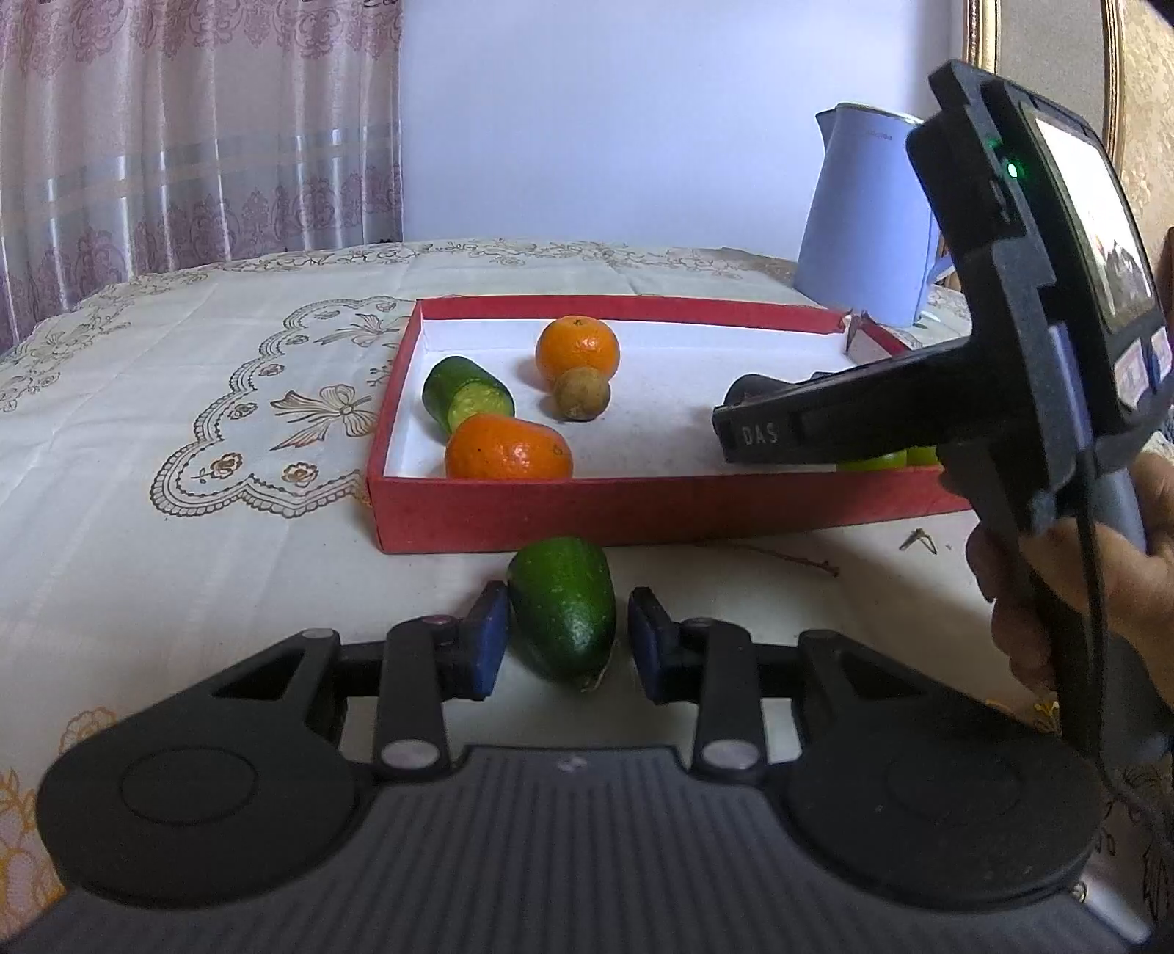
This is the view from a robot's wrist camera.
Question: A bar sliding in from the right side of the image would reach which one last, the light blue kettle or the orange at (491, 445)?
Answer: the orange

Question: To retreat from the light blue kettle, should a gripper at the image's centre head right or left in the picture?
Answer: left

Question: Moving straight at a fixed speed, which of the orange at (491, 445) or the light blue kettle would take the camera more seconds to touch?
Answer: the light blue kettle

